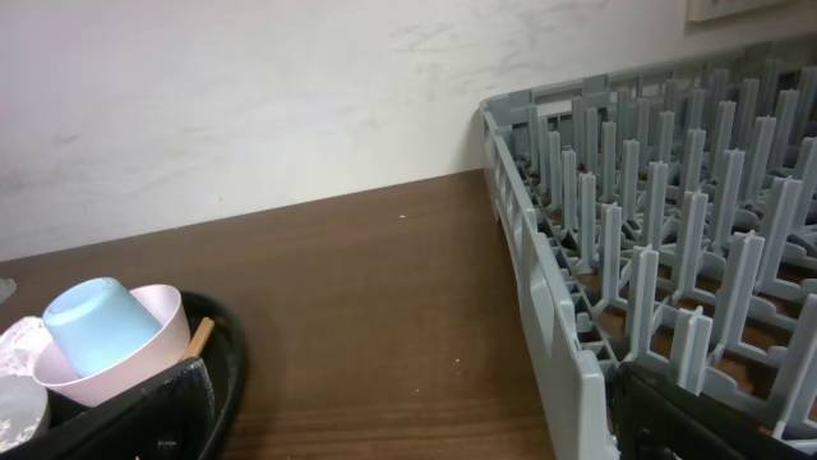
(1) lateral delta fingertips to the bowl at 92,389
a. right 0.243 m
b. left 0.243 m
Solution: b.
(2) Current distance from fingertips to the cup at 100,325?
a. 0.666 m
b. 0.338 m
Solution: b.
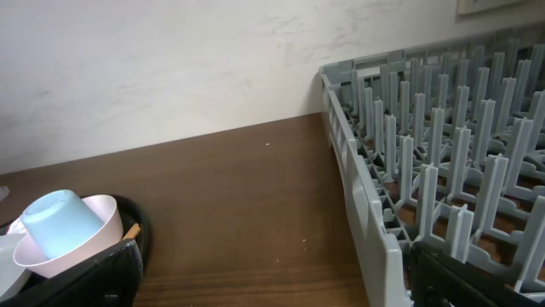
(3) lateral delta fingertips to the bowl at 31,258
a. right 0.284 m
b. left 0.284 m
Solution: b.
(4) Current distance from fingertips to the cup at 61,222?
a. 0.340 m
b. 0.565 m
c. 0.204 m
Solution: a.
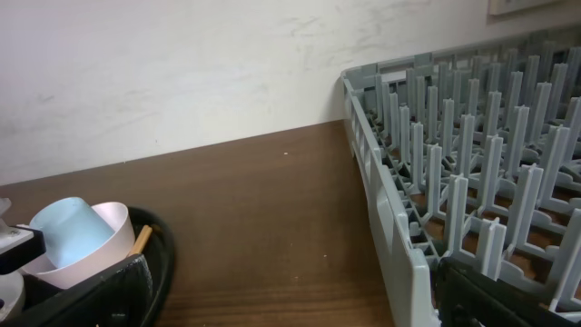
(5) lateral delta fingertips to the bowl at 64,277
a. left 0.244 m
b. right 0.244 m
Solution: a.
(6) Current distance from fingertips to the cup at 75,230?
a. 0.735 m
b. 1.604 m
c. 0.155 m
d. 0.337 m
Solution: d.
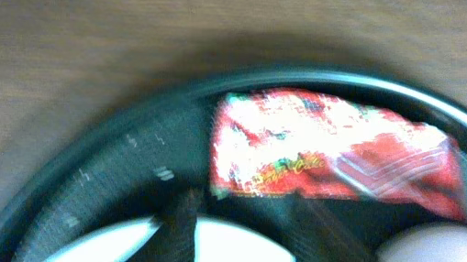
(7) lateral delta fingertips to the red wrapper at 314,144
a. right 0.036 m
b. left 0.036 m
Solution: a.
